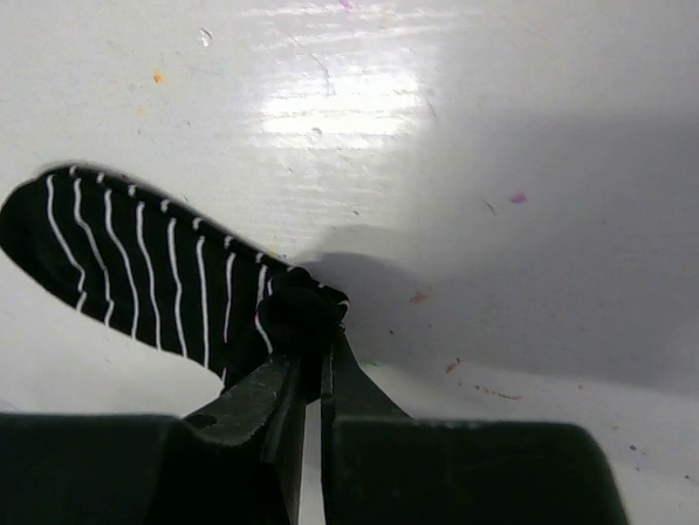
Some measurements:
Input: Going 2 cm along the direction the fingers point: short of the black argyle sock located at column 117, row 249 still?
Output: Yep
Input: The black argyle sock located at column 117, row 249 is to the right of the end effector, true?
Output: Nope
